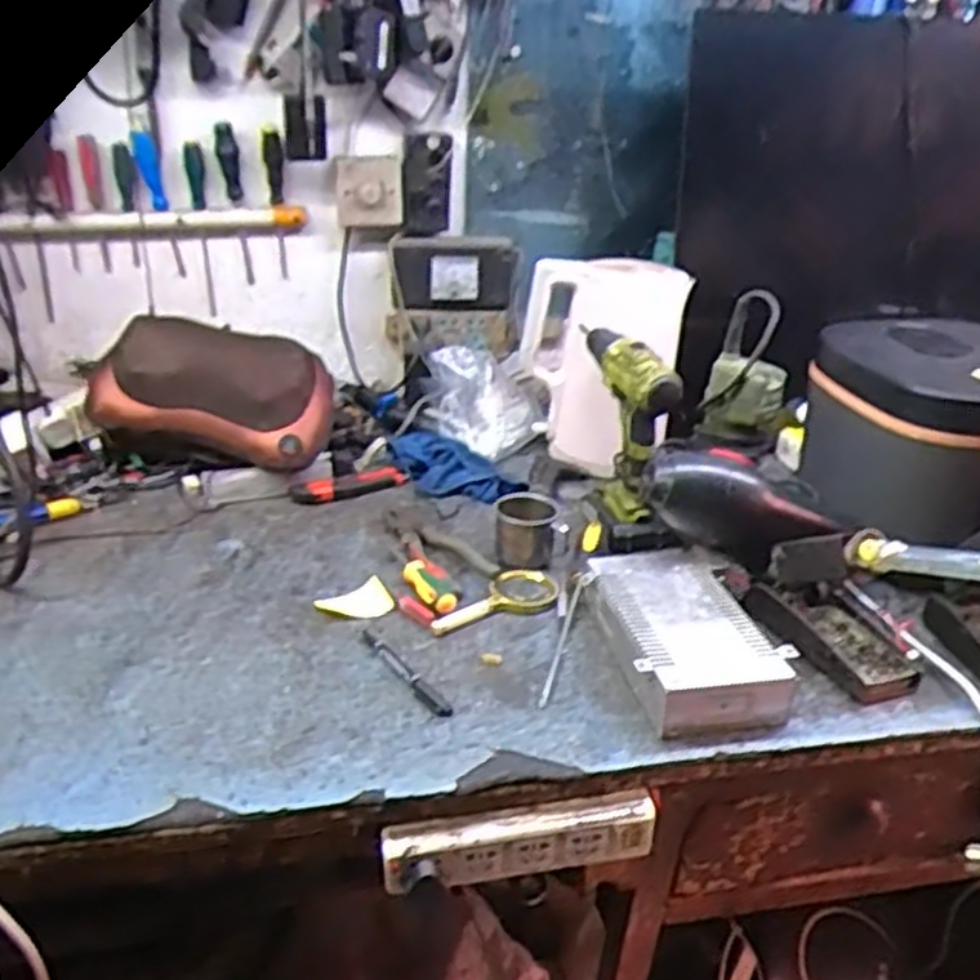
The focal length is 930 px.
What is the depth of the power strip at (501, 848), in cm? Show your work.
Opposite edges: (381, 860), (656, 818)
Physical span ≈ 21.8 cm
Span in the image = √((656 − 381)² + (860 − 818)²) = 278 px
Distance from the camera = focal length × physical span ÷ span in the image = 930 × 21.8 ÷ 278 = 72.9 cm
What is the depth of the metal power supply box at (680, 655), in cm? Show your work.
Opposite edges: (640, 552), (741, 729)
Physical span ≈ 19.1 cm
Span in the image = √((741 − 640)² + (729 − 552)²) = 204 px
Distance from the camera = focal length × physical span ÷ span in the image = 930 × 19.1 ÷ 204 = 87.1 cm
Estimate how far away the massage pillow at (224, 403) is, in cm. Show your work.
Opposite edges: (87, 380), (333, 405)
Physical span ≈ 29.7 cm
Span in the image = √((333 − 87)² + (405 − 380)²) = 247 px
Distance from the camera = focal length × physical span ÷ span in the image = 930 × 29.7 ÷ 247 = 111.8 cm
